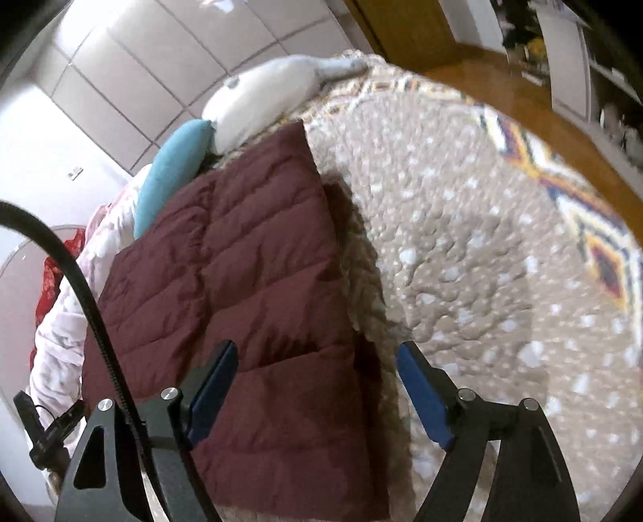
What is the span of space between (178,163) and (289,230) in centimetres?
61.7

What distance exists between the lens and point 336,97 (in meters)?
0.460

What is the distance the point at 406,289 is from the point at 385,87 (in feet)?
1.480

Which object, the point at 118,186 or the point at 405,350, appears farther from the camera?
the point at 118,186

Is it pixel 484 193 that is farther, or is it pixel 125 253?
pixel 125 253

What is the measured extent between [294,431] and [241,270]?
107 mm

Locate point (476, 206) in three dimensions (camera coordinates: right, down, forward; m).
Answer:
(0.134, -0.060, 0.171)

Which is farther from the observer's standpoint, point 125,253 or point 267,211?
point 125,253

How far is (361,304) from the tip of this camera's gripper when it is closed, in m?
0.071

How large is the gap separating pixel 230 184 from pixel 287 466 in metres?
0.240

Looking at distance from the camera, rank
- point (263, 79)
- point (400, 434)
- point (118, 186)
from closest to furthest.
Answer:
point (400, 434) → point (263, 79) → point (118, 186)

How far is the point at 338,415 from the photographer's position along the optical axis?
0.331ft

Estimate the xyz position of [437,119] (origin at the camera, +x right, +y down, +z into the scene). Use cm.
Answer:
(16.0, -20.9, 24.9)

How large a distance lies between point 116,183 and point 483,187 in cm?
245.0

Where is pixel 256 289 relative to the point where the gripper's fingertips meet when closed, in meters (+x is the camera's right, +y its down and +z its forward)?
(-0.039, -0.029, 0.024)

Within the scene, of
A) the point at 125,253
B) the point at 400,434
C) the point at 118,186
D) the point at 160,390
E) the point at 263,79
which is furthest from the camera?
the point at 118,186

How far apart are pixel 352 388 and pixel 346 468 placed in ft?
0.134

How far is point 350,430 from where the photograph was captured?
0.320 ft

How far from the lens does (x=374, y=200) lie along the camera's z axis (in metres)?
0.234

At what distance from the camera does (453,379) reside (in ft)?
0.414

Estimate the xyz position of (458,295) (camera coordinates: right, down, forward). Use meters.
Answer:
(0.097, 0.013, 0.150)

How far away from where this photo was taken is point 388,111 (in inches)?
12.36

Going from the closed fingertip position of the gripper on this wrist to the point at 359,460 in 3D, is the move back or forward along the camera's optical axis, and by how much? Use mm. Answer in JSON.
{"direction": "back", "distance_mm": 40}

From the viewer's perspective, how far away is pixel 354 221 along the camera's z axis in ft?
0.773

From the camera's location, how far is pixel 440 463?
0.335 ft

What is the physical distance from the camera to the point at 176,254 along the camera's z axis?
213 mm

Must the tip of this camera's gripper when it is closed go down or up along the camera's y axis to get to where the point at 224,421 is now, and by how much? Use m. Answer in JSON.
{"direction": "down", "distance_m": 0.048}
